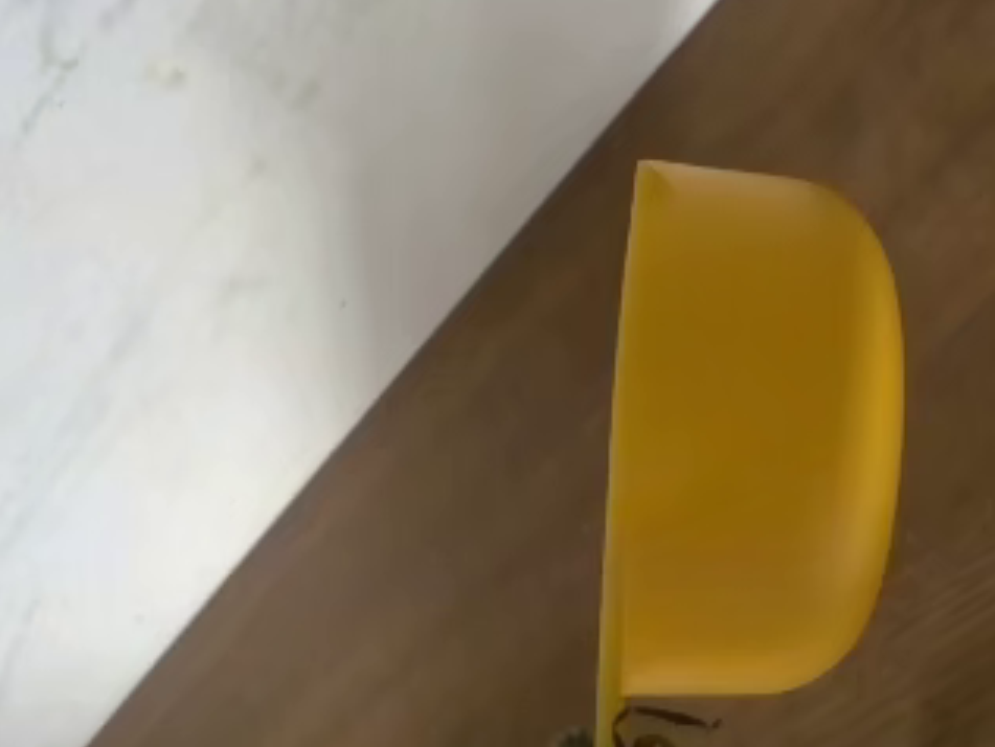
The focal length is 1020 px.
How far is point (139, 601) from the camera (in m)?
0.535
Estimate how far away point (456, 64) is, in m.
0.327
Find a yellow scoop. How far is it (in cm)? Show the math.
Pixel: (761, 327)
Edges: (739, 691), (773, 177)
Span in the image = √((773 - 739)² + (691 - 177)²) = 515 px
Actual span ≈ 5.6 cm
Depth = focal length · actual span / span in the image = 1020 · 5.6 / 515 = 11.1 cm
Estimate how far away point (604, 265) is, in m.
0.383
